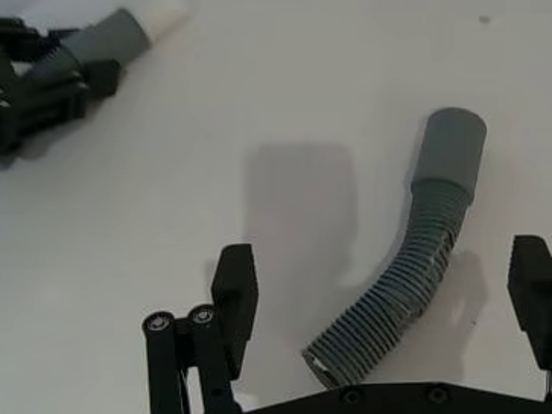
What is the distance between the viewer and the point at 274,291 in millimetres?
275

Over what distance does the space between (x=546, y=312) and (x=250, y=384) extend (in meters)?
0.147

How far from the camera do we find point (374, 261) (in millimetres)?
272

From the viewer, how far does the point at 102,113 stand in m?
0.334

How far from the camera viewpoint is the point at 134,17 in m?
0.335

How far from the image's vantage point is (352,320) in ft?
0.740

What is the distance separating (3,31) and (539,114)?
27.6 centimetres

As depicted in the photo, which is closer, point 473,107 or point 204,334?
point 204,334

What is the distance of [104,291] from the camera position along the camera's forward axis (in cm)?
29.2

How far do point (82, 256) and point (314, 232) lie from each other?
11.1 centimetres

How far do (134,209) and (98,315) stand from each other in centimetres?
5.3

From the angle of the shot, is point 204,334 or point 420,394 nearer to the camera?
point 420,394

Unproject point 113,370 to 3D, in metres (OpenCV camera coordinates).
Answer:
(-0.070, 0.071, 0.276)

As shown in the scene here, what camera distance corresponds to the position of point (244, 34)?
34.1 cm

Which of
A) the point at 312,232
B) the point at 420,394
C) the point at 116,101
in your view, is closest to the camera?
the point at 420,394

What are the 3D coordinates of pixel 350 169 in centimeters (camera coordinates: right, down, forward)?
(3.7, -1.9, 29.5)

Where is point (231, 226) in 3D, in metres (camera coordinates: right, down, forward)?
(-0.020, 0.009, 0.293)

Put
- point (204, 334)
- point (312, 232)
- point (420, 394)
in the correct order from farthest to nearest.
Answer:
1. point (312, 232)
2. point (204, 334)
3. point (420, 394)

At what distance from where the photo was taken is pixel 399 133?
299 millimetres

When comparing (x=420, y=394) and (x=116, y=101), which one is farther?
(x=116, y=101)

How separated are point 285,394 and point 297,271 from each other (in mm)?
54

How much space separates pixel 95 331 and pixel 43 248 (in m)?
0.052

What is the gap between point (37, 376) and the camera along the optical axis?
0.281m
